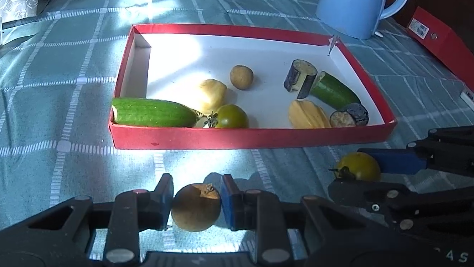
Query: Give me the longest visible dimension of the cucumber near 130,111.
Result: 7.7 cm
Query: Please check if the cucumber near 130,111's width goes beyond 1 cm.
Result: Yes
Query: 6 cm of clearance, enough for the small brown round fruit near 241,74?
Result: Yes
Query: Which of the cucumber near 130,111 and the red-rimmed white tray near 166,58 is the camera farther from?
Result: The red-rimmed white tray
